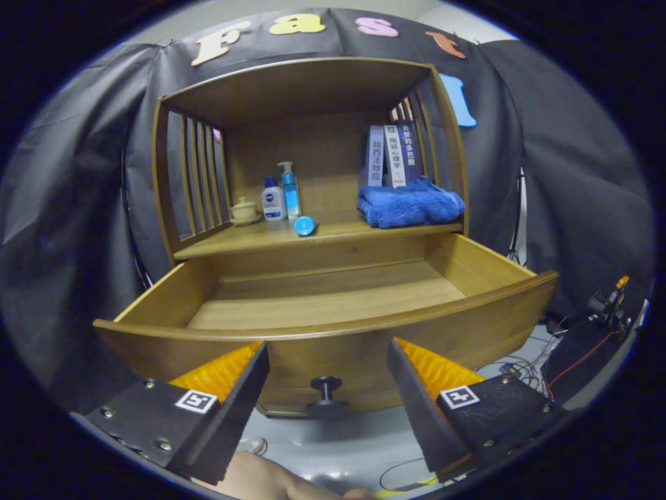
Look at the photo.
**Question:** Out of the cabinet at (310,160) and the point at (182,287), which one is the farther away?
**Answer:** The cabinet at (310,160).

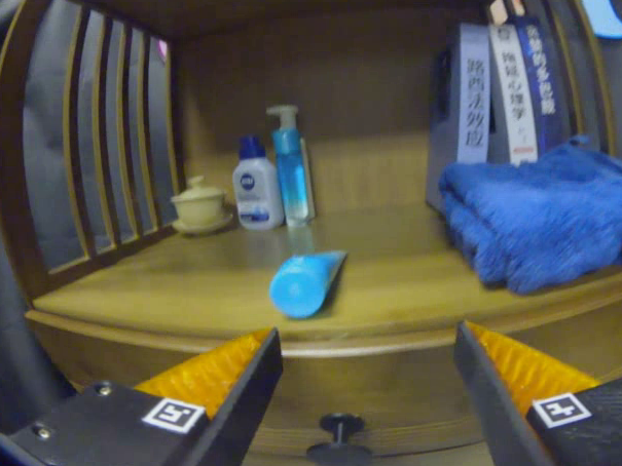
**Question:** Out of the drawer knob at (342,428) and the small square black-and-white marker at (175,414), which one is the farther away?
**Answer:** The drawer knob.

